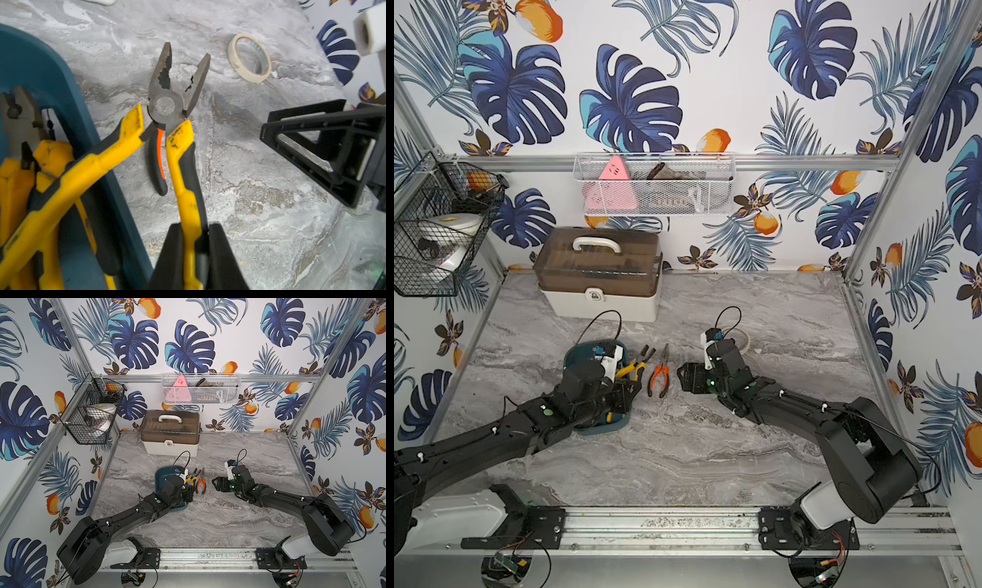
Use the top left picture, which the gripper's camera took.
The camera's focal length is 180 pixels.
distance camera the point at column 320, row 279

The distance from the camera to the point at column 320, row 279 is 26.5 centimetres.

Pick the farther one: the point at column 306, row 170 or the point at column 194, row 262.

When the point at column 306, row 170 and the point at column 194, row 262 are compared by camera distance, the farther is the point at column 306, row 170.

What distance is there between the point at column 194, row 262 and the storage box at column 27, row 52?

The estimated distance from the storage box at column 27, row 52 to the point at column 194, row 262 is 18.2 centimetres.

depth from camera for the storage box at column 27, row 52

The storage box at column 27, row 52 is at a depth of 13.8 centimetres.

